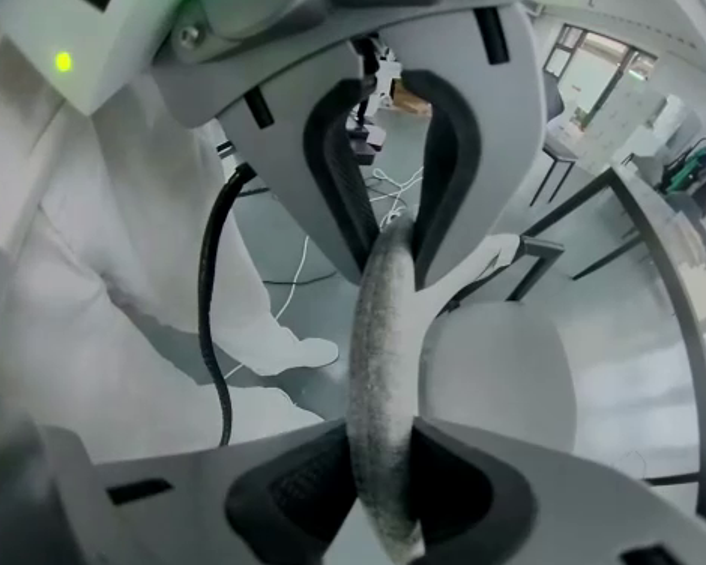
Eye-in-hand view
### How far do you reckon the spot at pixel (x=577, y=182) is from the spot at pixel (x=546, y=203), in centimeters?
Looks like 129.0 centimeters.

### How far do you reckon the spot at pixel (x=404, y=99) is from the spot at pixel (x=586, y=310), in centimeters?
Looks like 257.5 centimeters.

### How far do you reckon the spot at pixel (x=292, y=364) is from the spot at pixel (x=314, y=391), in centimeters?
Looks like 14.4 centimeters.

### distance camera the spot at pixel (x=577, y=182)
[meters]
The depth is 1.823 meters.

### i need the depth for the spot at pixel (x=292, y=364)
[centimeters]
73.5 centimeters.

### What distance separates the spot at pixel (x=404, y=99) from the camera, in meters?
Around 2.070 meters.

